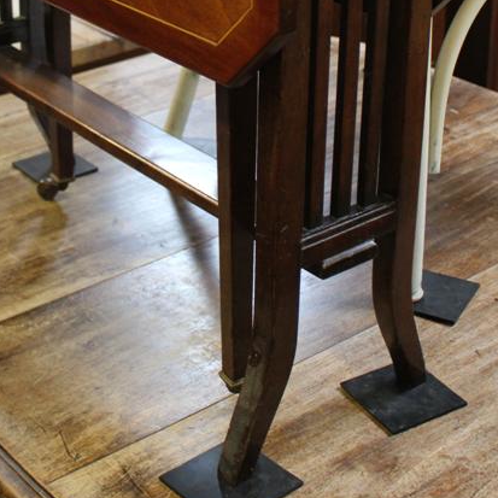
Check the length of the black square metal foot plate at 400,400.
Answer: 0.12 m.
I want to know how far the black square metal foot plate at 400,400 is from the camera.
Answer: 1.73 m.
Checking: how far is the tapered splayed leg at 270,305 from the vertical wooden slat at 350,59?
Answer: 0.22 m.
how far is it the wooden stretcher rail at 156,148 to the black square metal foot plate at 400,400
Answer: 0.34 m.
